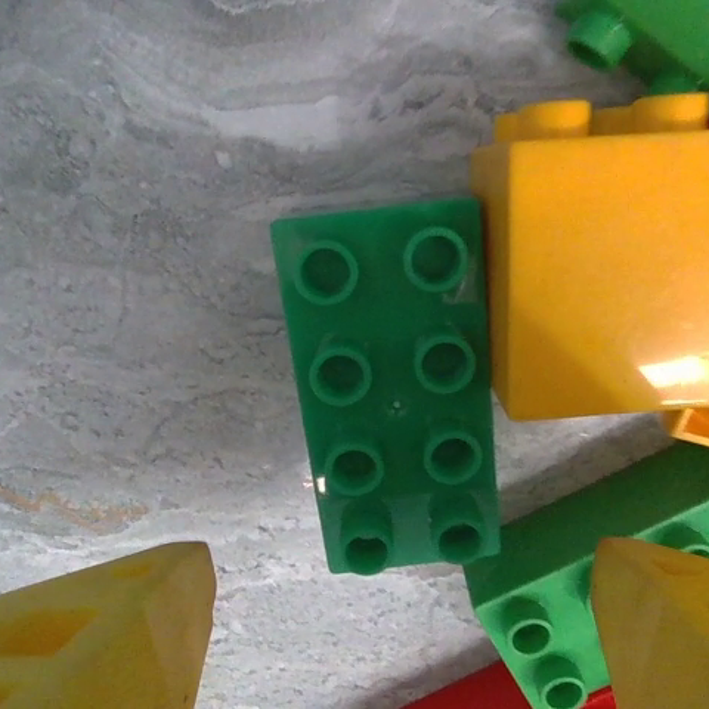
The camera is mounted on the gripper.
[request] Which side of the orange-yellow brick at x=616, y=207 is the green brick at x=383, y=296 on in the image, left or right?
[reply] left
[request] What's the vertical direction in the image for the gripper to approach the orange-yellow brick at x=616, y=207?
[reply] up
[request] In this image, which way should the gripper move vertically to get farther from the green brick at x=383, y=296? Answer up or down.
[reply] down
